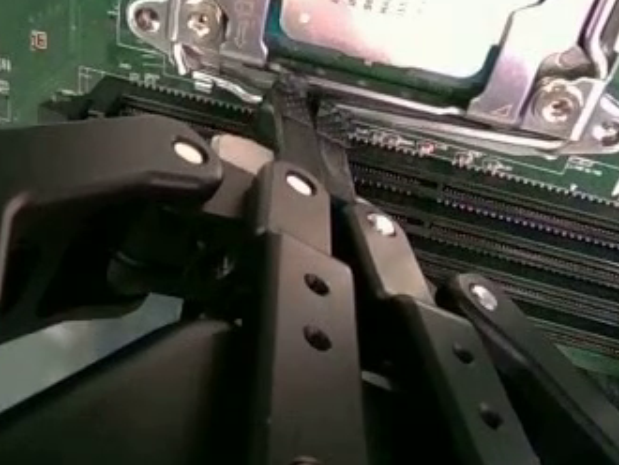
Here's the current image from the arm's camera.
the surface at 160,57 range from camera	15 cm.
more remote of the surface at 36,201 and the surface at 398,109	The surface at 398,109.
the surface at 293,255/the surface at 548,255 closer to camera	The surface at 293,255.
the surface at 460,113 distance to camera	15 cm.
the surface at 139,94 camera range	16 cm.
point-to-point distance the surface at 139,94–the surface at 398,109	5 cm.
